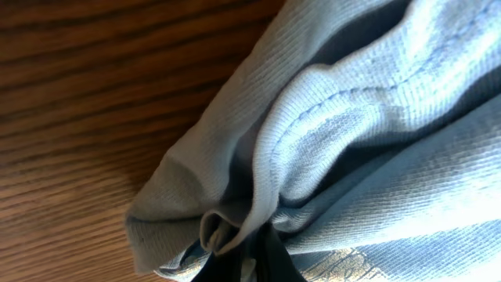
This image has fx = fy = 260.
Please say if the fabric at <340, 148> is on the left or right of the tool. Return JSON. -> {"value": "right"}
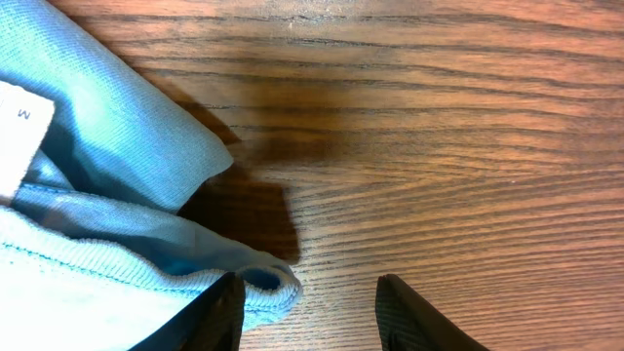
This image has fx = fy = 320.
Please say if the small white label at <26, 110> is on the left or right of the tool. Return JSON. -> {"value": "left"}
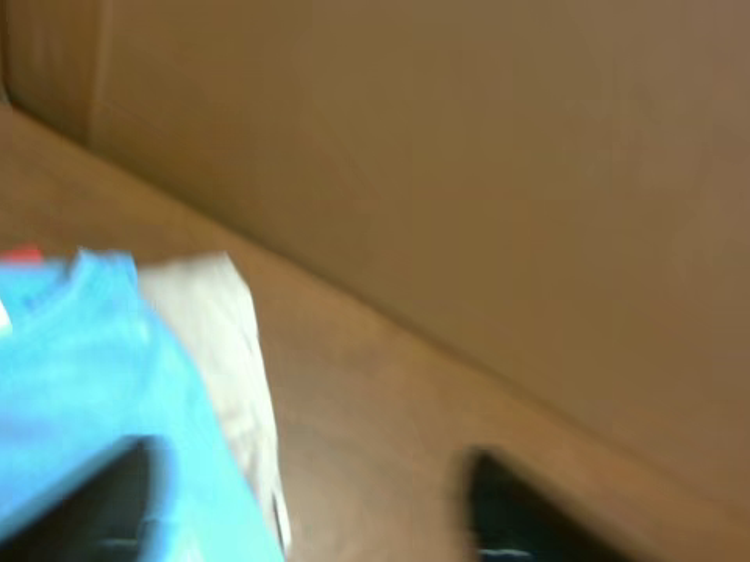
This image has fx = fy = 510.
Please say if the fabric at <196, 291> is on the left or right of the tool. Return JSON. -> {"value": "left"}
